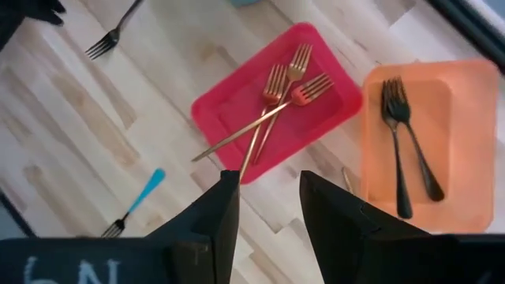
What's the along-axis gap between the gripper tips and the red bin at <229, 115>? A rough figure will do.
about 28 centimetres

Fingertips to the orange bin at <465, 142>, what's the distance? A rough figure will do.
about 34 centimetres

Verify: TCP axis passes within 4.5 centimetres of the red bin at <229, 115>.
no

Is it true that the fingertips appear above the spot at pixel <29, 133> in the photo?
no

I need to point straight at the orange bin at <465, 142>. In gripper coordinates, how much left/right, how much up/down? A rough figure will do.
right 26 centimetres and down 6 centimetres

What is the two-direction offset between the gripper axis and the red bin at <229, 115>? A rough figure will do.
left 4 centimetres and down 5 centimetres

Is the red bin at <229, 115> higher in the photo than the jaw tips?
yes

